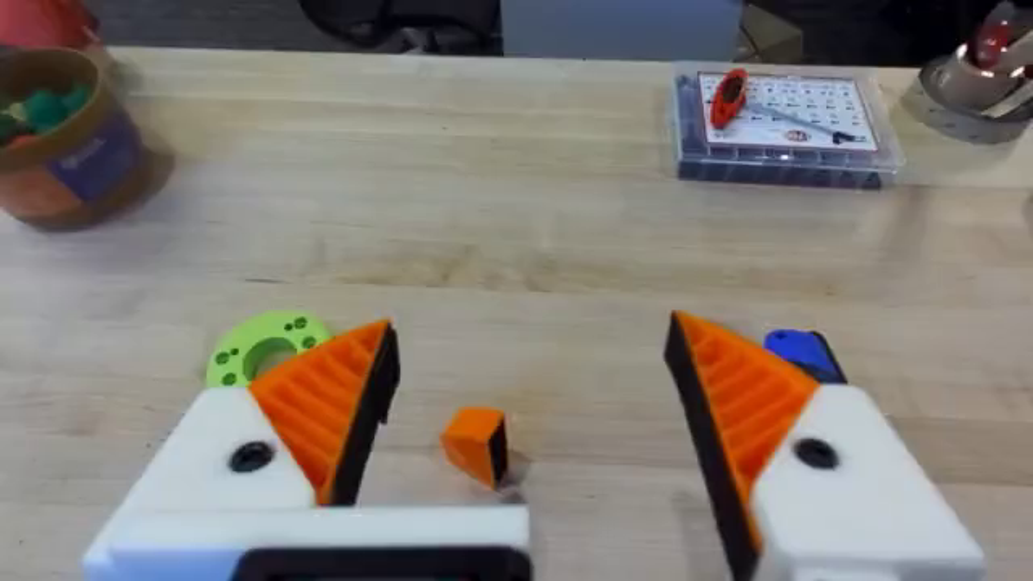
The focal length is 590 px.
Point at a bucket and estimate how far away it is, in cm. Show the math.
Position in the image: (73, 175)
Endpoints: (74, 52), (74, 226)
Size in the image = 226 − 52 = 174 px
True size ≈ 14.8 cm
Distance from the camera = focal length × true size ÷ size in the image = 590 × 14.8 ÷ 174 = 50.2 cm
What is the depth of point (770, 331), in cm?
42.3
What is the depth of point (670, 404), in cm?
42.1
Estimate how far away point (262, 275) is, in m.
0.49
